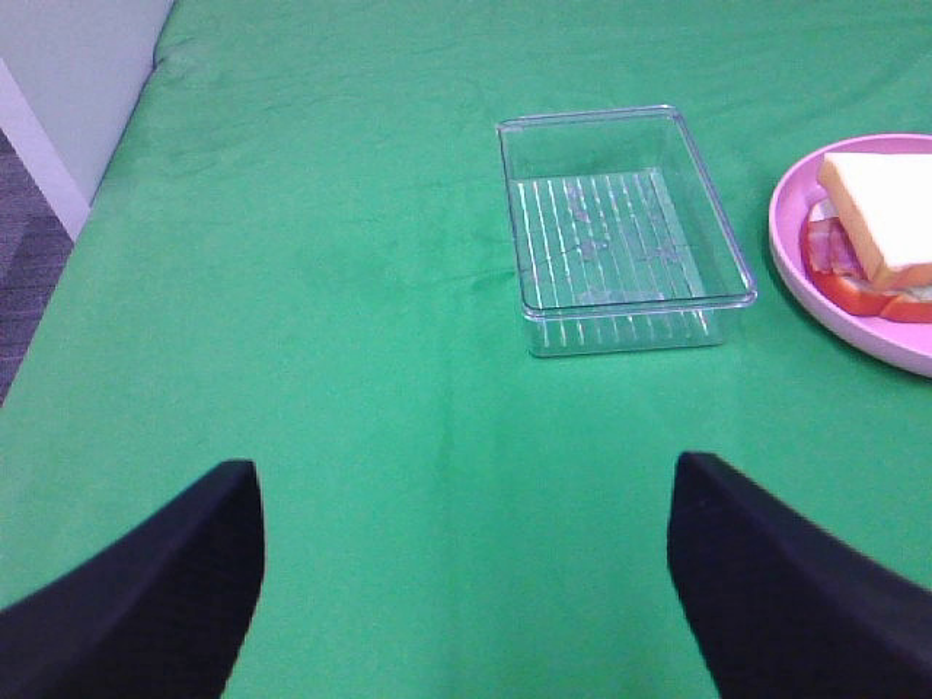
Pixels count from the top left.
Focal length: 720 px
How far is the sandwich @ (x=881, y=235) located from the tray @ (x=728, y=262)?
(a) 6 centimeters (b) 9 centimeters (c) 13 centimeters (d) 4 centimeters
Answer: (b)
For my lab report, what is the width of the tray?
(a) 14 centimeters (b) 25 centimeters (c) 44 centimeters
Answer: (a)
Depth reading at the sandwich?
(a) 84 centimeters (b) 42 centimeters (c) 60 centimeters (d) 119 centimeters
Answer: (b)
